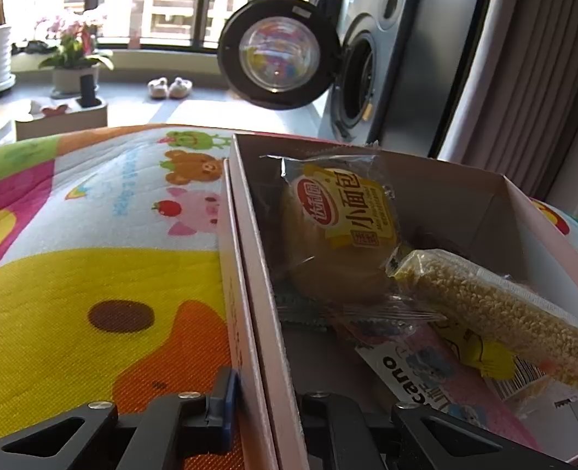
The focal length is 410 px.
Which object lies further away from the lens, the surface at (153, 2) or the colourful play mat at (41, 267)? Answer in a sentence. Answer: Seen from the camera, of the surface at (153, 2) and the colourful play mat at (41, 267) the further one is the surface at (153, 2).
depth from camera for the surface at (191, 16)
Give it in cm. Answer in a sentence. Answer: Looking through the camera, the surface at (191, 16) is about 223.5 centimeters away.
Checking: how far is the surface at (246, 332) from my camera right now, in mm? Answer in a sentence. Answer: The z-distance from the camera to the surface at (246, 332) is 130 millimeters.
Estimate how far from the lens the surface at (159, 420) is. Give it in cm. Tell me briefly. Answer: The surface at (159, 420) sits 8.1 centimeters from the camera.
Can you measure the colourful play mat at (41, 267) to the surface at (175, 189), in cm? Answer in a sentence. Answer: The direct distance between the colourful play mat at (41, 267) and the surface at (175, 189) works out to 11.6 centimeters.
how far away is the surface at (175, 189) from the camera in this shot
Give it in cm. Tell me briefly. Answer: The depth of the surface at (175, 189) is 28.9 centimeters.
